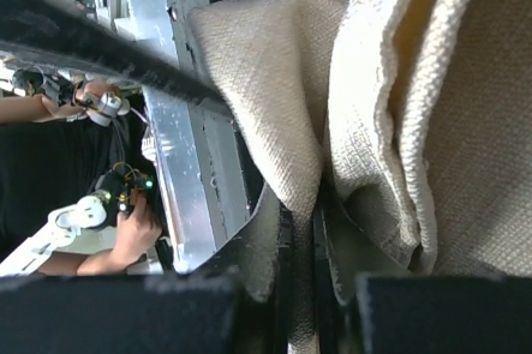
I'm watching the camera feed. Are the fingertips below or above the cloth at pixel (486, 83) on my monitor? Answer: below
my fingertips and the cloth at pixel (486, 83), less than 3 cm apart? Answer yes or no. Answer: no
